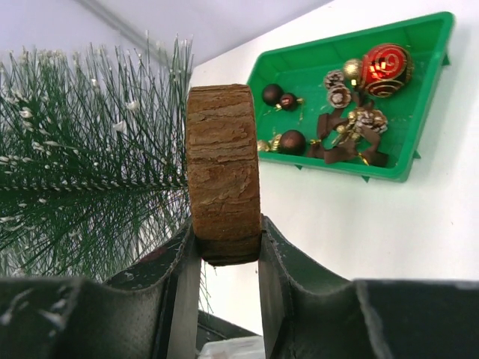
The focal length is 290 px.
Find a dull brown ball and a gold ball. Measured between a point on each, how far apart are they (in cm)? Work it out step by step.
Dull brown ball: at (293, 140), depth ~ 52.1 cm
Gold ball: at (352, 69), depth ~ 50.1 cm
Gap in the image plane ~ 15.5 cm
Depth gap = 52.1 - 50.1 = 2.0 cm
Total distance = sqrt(gap in the image plane**2 + depth gap**2) = sqrt(15.5**2 + 2.0**2) = 15.6 cm
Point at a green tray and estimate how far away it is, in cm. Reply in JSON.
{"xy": [298, 67], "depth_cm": 62.8}
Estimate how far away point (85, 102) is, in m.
0.141
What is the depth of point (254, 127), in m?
0.110
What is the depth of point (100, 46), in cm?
80.4
